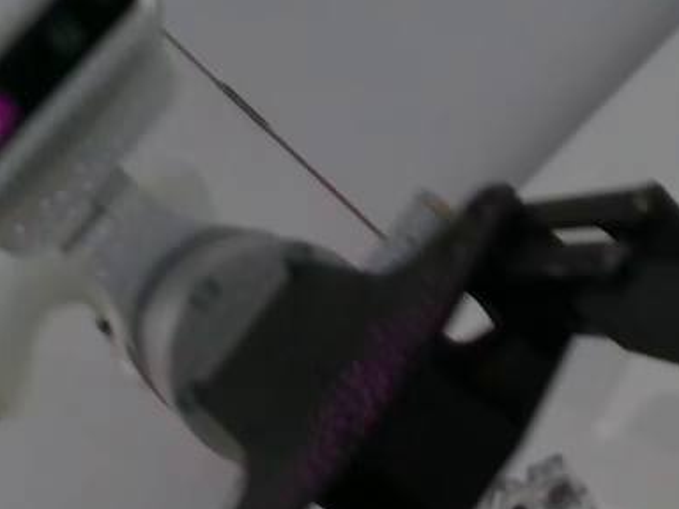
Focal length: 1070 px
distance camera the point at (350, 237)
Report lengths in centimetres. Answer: 71.7 centimetres.
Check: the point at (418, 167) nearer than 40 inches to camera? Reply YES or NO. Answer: YES
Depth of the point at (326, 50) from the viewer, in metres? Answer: It's 0.671 metres away.
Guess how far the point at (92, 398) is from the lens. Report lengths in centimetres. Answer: It's roughly 72.7 centimetres from the lens.
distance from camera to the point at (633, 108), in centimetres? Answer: Estimated at 71.2 centimetres.
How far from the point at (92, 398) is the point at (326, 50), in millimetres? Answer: Close to 276 millimetres.
